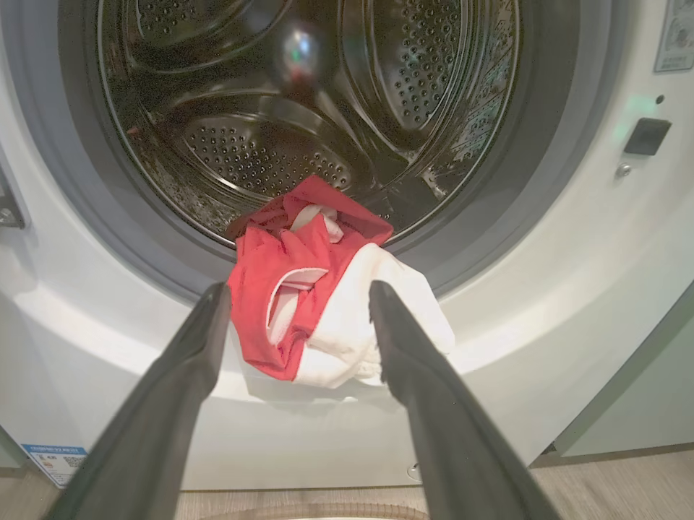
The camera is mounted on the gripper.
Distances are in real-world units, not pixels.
Euclidean point (674, 498)–point (382, 398): 21.2 in
the grey gasket at pixel (87, 217) camera depth: 8.1 in
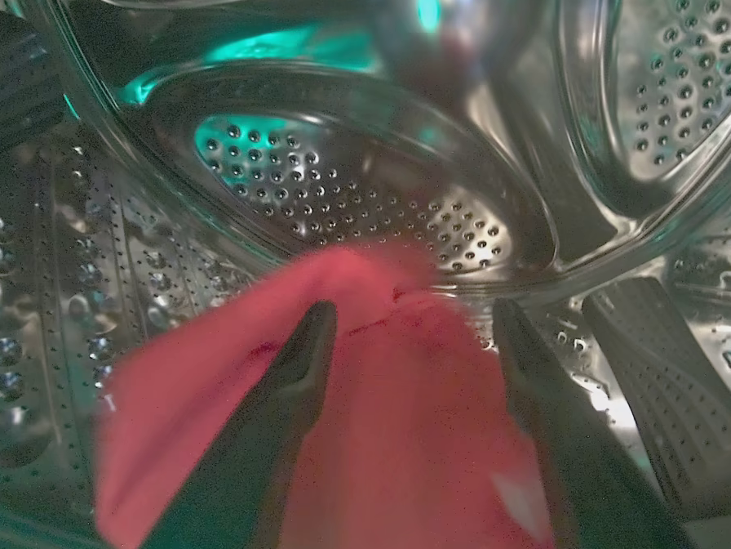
Euclidean point (691, 322)–point (632, 367): 1.9 in
point (632, 367) camera depth: 8.6 in
